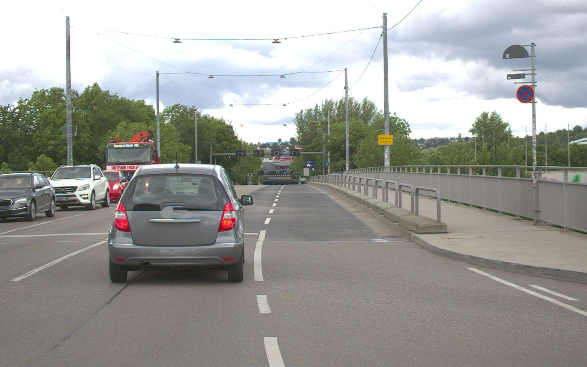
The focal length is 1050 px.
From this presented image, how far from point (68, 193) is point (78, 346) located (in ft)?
99.7

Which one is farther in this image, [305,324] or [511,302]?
[511,302]

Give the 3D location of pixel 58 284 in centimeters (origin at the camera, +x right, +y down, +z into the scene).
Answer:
(-305, 137, 1373)

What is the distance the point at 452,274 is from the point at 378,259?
2368mm

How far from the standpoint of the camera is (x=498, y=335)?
32.9ft

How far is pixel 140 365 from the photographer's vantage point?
843 cm

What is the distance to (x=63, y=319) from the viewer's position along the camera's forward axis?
1077 centimetres

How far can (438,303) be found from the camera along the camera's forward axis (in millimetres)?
12158

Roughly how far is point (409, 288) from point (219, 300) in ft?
8.62

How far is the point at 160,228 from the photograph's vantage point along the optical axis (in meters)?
12.7

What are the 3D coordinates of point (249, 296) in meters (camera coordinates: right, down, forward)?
(-0.51, 1.39, 12.64)

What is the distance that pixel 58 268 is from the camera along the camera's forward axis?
15964mm

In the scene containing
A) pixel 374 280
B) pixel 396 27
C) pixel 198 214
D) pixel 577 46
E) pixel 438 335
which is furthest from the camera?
pixel 396 27

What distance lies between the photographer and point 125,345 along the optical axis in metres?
9.31

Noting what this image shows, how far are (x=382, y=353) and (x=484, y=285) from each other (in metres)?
5.23

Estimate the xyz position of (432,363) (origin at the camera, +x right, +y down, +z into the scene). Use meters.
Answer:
(1.15, 1.49, 8.54)

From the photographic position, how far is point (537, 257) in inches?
638

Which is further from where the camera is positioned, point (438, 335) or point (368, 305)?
point (368, 305)

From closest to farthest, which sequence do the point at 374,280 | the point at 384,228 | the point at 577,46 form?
the point at 374,280 < the point at 577,46 < the point at 384,228

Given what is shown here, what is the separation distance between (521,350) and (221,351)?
263 centimetres

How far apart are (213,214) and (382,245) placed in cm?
823

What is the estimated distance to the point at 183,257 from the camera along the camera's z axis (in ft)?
41.6

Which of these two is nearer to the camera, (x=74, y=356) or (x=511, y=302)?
(x=74, y=356)
